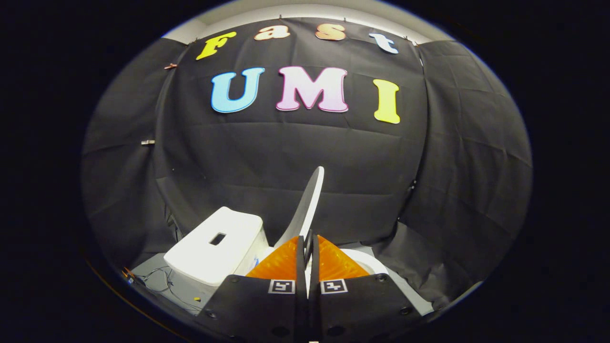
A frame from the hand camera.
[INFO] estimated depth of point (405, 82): 63 centimetres
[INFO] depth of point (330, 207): 81 centimetres
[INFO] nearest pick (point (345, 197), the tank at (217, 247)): the tank at (217, 247)
